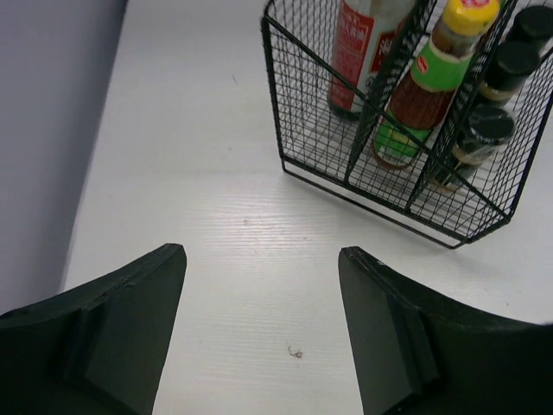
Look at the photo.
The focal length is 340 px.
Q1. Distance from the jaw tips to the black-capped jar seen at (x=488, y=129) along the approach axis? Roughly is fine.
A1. roughly 15 cm

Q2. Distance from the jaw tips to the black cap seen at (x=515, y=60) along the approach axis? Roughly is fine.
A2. roughly 22 cm

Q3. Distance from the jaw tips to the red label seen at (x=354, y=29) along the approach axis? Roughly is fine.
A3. roughly 22 cm

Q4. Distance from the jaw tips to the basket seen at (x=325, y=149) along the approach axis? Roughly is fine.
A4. roughly 26 cm

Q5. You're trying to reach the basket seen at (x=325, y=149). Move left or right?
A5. right

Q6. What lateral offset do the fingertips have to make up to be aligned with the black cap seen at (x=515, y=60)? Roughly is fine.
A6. 22 cm to the right

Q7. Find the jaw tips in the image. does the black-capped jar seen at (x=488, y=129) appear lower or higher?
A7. higher

